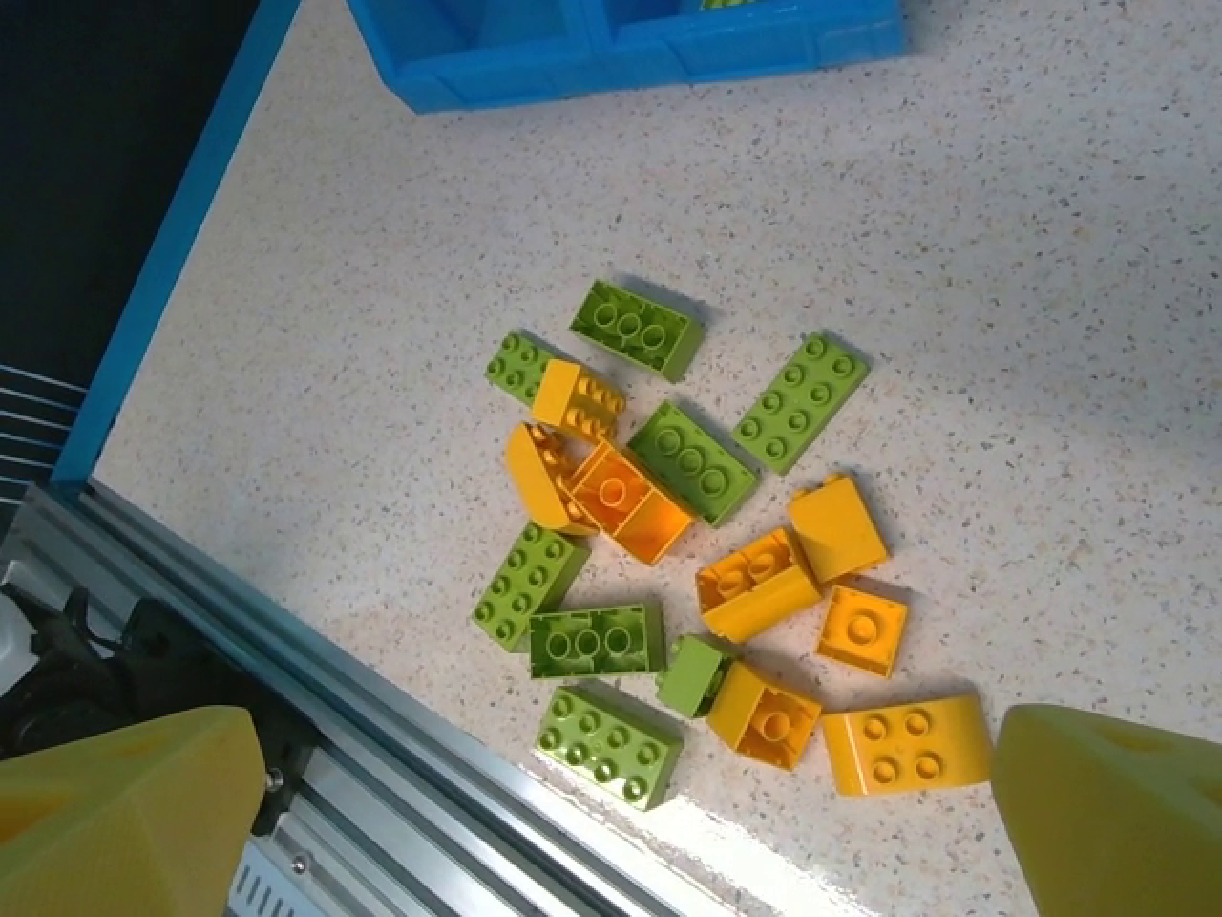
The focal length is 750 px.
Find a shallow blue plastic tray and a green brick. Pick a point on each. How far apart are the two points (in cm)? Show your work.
Shallow blue plastic tray: at (451, 56), depth ≈ 44.1 cm
Green brick: at (821, 377), depth ≈ 34.6 cm
Difference across the image ≈ 27.9 cm
Depth difference = 44.1 − 34.6 = 9.5 cm
Straight-line distance = √(difference across the image² + depth difference²) = √(27.9² + 9.5²) = 29.5 cm
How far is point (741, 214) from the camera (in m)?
0.394
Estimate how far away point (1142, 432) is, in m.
0.293
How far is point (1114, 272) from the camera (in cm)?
31.0
